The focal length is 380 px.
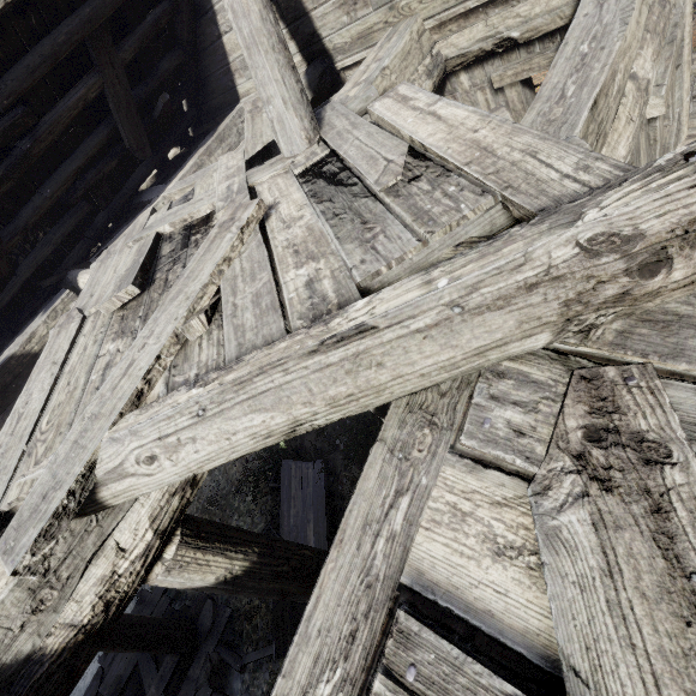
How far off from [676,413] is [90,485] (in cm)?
252

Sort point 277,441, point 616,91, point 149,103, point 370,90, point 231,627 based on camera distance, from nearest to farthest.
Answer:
point 277,441, point 616,91, point 370,90, point 149,103, point 231,627

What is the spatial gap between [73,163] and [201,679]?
32.4 feet

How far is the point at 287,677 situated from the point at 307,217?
95.6 inches

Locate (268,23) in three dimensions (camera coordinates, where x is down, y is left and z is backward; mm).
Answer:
(-3088, 753, -3626)

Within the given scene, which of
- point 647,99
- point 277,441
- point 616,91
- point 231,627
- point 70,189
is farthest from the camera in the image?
point 231,627

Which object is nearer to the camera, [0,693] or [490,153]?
[490,153]

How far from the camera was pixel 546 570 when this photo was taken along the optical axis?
1.09 m

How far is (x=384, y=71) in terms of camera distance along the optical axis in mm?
4493

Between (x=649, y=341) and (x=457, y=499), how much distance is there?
866 millimetres

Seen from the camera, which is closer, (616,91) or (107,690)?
(616,91)

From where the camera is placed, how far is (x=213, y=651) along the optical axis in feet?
27.3

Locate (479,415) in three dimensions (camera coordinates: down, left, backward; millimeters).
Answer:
(248, -485, -1405)

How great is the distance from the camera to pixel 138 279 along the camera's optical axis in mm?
3364

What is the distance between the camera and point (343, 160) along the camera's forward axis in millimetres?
3066

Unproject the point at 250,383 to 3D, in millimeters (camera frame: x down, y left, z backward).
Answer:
(149, 411, -1635)

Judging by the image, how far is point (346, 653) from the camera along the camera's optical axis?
4.12 feet

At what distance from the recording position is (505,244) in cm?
131

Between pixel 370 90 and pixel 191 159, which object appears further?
pixel 191 159

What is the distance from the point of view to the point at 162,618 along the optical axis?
807 centimetres

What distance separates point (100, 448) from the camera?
2.02 metres

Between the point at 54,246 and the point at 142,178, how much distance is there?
2.23 m

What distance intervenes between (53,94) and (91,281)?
9.49 feet
